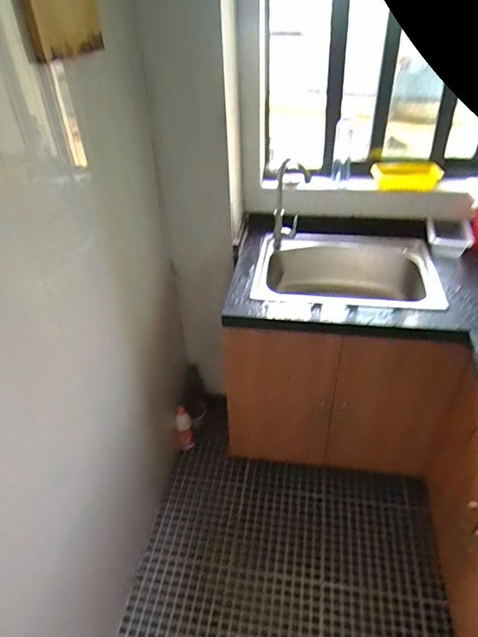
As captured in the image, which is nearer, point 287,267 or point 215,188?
point 215,188

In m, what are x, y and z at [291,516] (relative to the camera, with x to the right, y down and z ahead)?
(0.182, 0.689, 1.512)

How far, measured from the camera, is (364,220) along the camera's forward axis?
4.819 feet

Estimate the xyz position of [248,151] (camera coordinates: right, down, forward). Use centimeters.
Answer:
(3.2, -54.9, 143.5)

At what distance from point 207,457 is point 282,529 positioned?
1.238 ft

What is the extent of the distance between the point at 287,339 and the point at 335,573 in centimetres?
77.1

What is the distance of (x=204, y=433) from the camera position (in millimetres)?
1705

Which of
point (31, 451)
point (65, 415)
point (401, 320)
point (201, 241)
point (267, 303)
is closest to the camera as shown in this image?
point (31, 451)

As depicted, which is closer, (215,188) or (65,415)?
(65,415)

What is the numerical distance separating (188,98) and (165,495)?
4.296 feet

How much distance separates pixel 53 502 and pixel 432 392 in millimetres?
1044

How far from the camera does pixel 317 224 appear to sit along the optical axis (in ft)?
4.79

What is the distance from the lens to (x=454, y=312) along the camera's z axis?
3.739ft

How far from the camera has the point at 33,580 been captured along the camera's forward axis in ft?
2.89

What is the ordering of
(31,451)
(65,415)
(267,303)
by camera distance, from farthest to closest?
1. (267,303)
2. (65,415)
3. (31,451)

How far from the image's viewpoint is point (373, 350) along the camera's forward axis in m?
1.21

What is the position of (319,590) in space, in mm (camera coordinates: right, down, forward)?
(245, 831, 1328)

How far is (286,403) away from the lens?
4.638ft

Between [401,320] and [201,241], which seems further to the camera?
[201,241]

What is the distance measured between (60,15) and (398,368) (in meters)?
1.12

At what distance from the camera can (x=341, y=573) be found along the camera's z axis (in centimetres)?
136.7

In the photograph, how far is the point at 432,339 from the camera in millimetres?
1145

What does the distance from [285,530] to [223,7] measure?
1530mm
